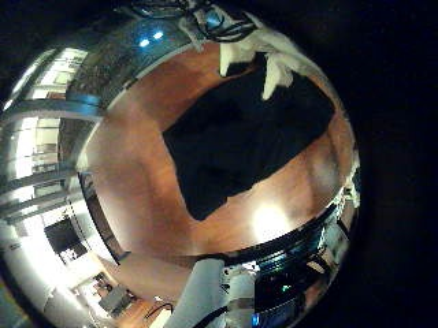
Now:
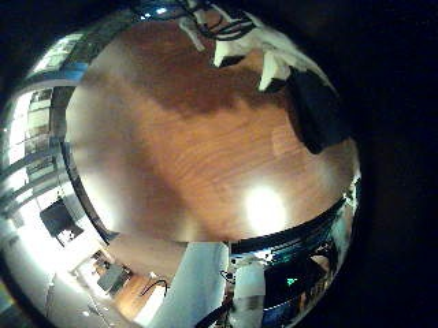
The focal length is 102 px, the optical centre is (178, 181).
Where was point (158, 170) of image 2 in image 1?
[167, 210]
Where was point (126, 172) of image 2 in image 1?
[146, 210]
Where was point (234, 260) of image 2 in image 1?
[227, 271]
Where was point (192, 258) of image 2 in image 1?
[198, 278]
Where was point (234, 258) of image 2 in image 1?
[227, 270]
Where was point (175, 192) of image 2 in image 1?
[178, 222]
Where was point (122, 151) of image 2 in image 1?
[144, 196]
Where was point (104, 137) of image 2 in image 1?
[129, 185]
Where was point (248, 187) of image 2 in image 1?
[219, 220]
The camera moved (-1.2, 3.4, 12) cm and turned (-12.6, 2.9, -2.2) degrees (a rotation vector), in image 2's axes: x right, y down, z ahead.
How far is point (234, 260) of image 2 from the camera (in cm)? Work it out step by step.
In image 1: (227, 271)
Lens distortion: too large to triangulate
Depth by eye: about 23.4 cm
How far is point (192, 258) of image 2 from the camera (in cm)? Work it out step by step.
In image 1: (198, 278)
Lens distortion: too large to triangulate
Depth by eye: about 83.7 cm
